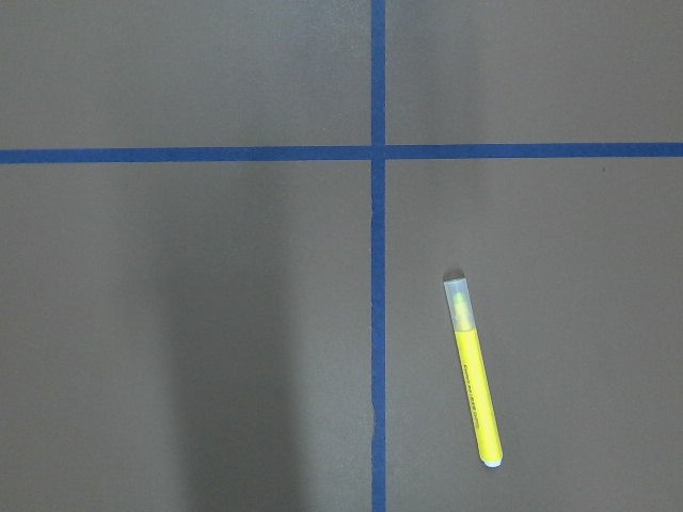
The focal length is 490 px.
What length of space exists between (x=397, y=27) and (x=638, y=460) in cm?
35.9

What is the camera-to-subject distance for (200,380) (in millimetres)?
361

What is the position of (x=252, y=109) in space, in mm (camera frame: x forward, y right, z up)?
(352, -64, 104)

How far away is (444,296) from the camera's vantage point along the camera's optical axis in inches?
14.02

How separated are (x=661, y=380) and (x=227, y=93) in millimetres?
375

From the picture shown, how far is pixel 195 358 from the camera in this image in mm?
360

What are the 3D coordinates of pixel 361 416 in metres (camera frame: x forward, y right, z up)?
(0.360, 0.014, -0.119)

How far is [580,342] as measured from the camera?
35.6 centimetres

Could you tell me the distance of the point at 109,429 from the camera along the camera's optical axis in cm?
36.3

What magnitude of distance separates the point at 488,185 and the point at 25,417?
380 mm

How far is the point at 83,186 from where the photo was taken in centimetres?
35.6

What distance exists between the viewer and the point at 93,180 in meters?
0.36

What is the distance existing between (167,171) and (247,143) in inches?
2.41

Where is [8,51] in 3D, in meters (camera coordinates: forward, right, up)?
(0.353, -0.241, 0.146)

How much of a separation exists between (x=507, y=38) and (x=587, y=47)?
0.06 metres

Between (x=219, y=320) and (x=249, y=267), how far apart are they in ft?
0.15

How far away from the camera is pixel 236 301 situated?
0.36m

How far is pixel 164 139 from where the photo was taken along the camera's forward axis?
354 millimetres
